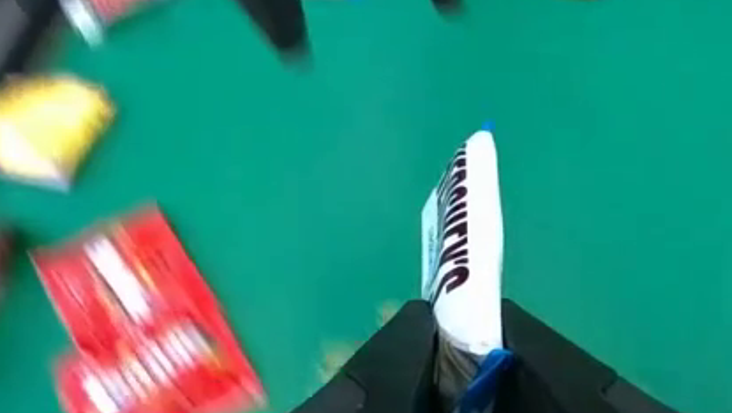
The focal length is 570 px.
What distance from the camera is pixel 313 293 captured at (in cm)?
30.0

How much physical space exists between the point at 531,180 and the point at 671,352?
114 millimetres

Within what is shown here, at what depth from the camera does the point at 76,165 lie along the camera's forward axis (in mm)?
370

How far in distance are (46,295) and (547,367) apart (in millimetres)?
320

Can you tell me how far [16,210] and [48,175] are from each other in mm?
28

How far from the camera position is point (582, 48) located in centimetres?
36.9

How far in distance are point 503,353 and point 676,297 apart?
0.24 metres

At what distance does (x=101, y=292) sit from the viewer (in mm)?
310

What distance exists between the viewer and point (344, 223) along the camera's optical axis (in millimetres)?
321

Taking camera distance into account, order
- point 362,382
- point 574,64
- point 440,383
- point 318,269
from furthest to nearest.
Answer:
point 574,64, point 318,269, point 440,383, point 362,382

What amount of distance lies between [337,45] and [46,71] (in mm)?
213

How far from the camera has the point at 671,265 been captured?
282 millimetres

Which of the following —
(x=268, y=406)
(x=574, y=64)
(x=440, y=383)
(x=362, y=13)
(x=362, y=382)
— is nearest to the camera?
(x=362, y=382)

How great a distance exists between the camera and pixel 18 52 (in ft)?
1.39

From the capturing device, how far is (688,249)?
0.937 ft

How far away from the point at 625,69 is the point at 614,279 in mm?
148

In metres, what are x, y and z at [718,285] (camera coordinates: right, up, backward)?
(0.175, -0.039, -0.273)

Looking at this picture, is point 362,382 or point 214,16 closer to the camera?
point 362,382

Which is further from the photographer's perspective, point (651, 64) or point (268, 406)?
point (651, 64)

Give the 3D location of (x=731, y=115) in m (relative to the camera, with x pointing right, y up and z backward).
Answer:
(0.215, 0.053, -0.327)

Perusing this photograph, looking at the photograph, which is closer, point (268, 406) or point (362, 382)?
point (362, 382)

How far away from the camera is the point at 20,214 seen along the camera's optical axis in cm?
35.4

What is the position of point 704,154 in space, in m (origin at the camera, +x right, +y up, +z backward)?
(0.192, 0.029, -0.315)
